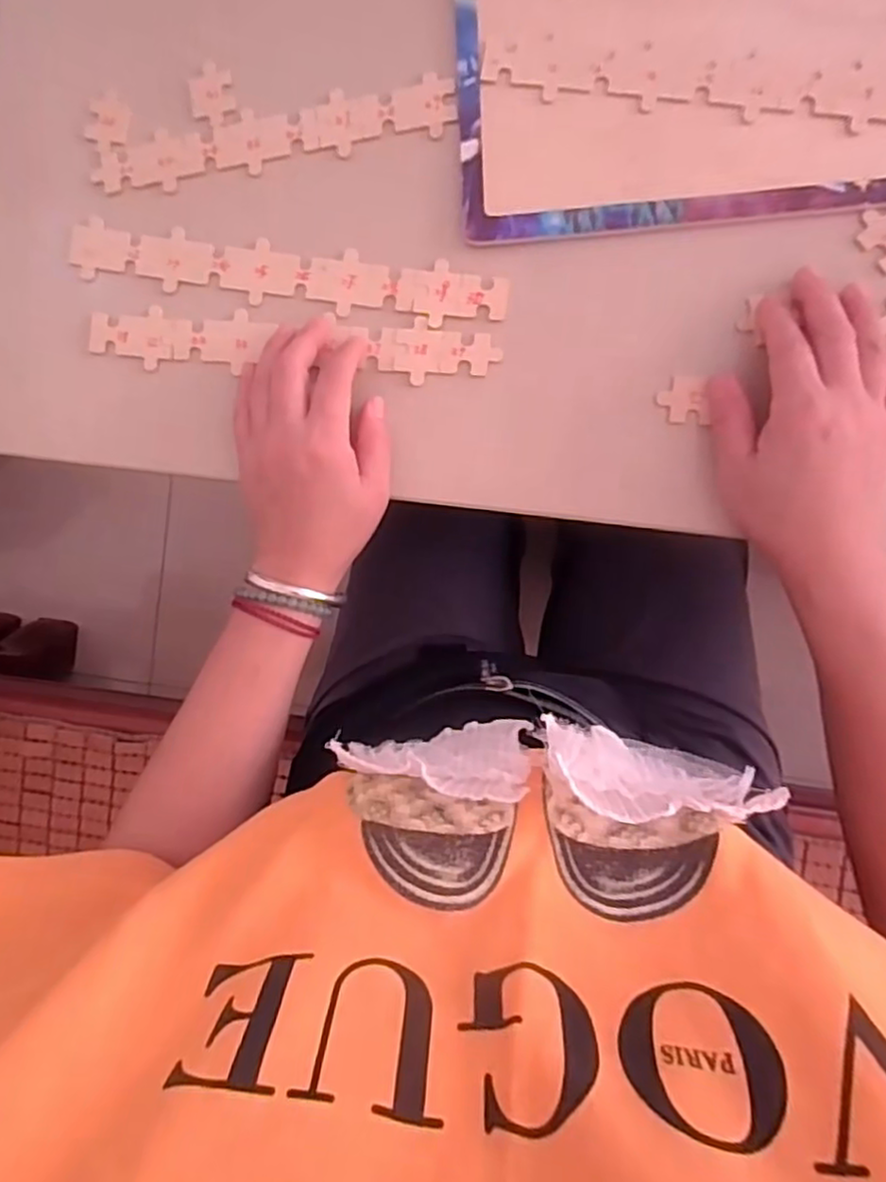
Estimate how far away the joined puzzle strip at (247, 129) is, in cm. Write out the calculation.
Endpoints: (94, 146), (452, 82)
True size ≈ 21.7 cm
Size in the image = √((452 - 94)² + (146 - 82)²) = 364 px
Focal length ≈ 660 px
Distance from the camera = focal length · true size / size in the image = 660 · 21.7 / 364 = 39.3 cm
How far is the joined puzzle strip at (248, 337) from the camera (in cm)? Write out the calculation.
Endpoints: (88, 332), (501, 360)
True size ≈ 24.8 cm
Size in the image = √((501 - 88)² + (360 - 332)²) = 414 px
Distance from the camera = focal length · true size / size in the image = 660 · 24.8 / 414 = 39.5 cm
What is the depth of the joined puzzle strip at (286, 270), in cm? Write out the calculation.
Endpoints: (70, 250), (507, 300)
True size ≈ 26.3 cm
Size in the image = √((507 - 70)² + (300 - 250)²) = 440 px
Distance from the camera = focal length · true size / size in the image = 660 · 26.3 / 440 = 39.5 cm
